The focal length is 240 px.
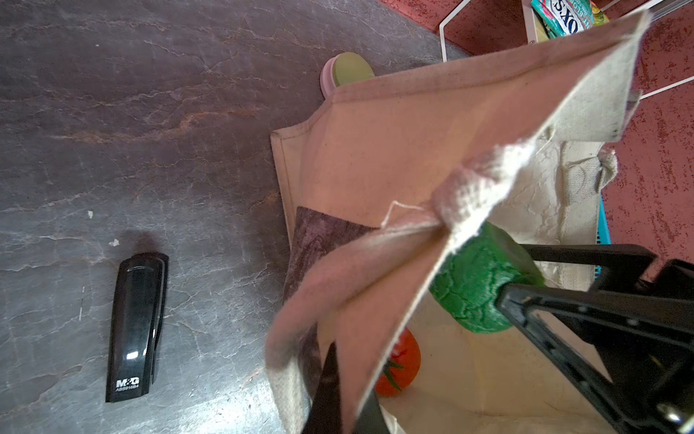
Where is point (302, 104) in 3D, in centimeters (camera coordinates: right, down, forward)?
(-5.7, -14.1, 33.2)

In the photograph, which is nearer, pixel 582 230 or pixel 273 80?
pixel 582 230

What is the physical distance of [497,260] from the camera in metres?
0.135

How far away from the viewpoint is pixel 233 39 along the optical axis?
0.975 ft

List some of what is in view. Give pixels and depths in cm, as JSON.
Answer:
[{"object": "tomato", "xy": [399, 361], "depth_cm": 26.0}]

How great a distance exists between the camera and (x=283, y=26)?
1.100ft

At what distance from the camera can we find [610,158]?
213 mm

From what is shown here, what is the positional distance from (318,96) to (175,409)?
365 millimetres

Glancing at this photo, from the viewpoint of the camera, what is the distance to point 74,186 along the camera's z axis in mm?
208

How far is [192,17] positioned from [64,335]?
0.314 m

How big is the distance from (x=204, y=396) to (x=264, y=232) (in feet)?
0.515

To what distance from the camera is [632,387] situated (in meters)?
0.112

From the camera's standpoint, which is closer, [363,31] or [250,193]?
[250,193]

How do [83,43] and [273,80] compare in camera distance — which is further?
[273,80]

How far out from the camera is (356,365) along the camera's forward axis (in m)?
0.071

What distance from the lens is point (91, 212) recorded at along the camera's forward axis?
0.211m

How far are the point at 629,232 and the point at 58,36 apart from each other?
100.6 centimetres

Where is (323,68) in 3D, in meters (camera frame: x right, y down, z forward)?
(-0.029, -0.195, 0.347)
